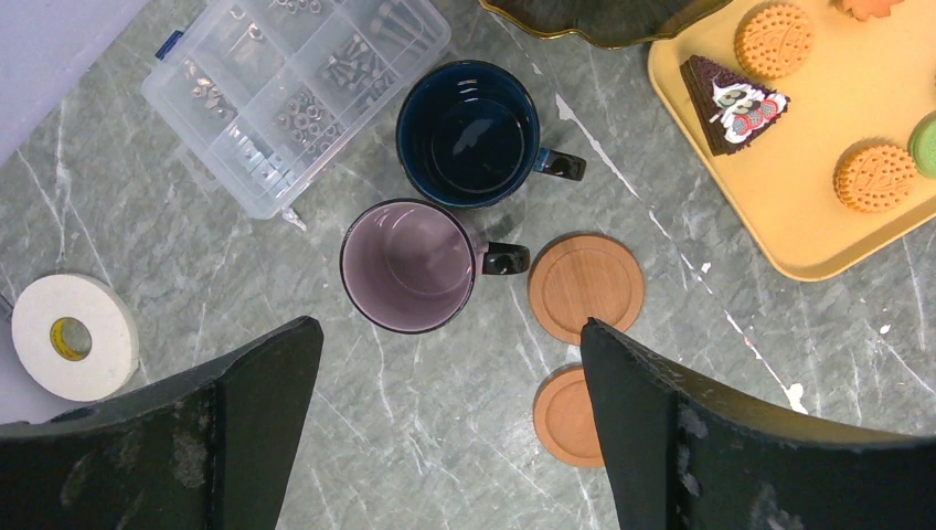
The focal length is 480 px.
the mauve mug at pixel 414,256 forward offset from the fingertips along the approach axis: 17.2 centimetres
lateral move to align with the mauve mug at pixel 414,256: left: 3.8 centimetres
the navy mug at pixel 469,151 from gripper fingertips: 24.8 centimetres
sideways move to the yellow tray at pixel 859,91: right: 28.2 centimetres
depth at the yellow tray: 33.4 centimetres
